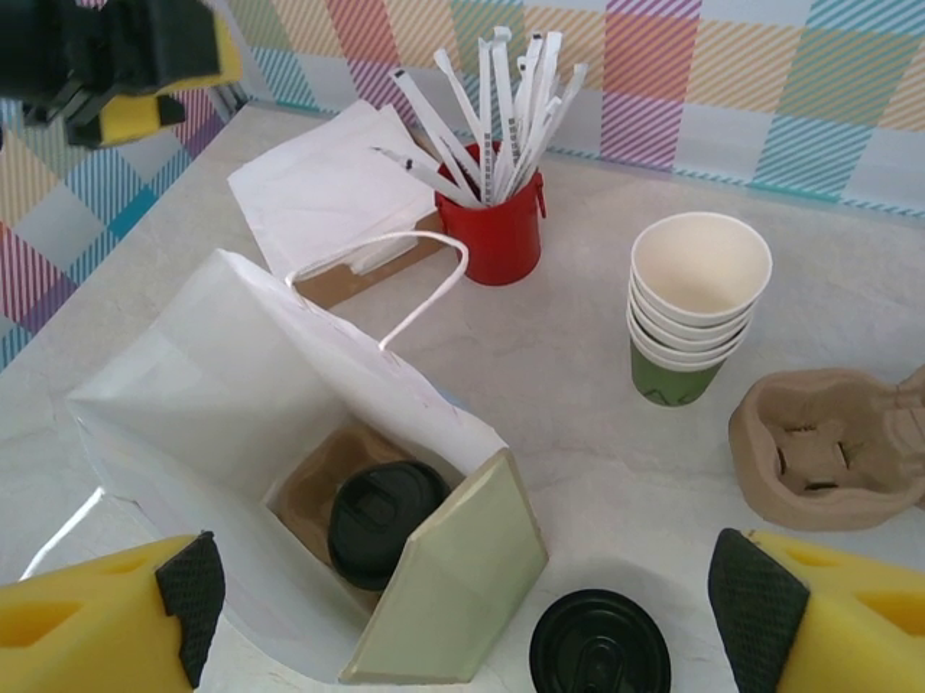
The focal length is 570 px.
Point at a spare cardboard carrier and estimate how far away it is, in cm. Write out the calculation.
Location: (824, 448)
Edge pixels: (825, 368), (830, 528)
Size in the image = √((830 − 825)² + (528 − 368)²) = 160 px
Physical size ≈ 11.3 cm
Distance = focal length × physical size ÷ size in the image = 570 × 11.3 ÷ 160 = 40.3 cm
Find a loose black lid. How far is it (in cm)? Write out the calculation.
Location: (600, 648)
Edge pixels: (531, 641), (664, 641)
Size in the image = 664 − 531 = 133 px
Physical size ≈ 8.6 cm
Distance = focal length × physical size ÷ size in the image = 570 × 8.6 ÷ 133 = 36.9 cm
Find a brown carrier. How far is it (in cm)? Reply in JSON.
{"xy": [308, 484], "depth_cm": 49.4}
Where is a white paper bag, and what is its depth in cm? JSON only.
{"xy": [187, 376], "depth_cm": 34.1}
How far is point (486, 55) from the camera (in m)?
0.50
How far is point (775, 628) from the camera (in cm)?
7.5
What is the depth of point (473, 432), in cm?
25.1
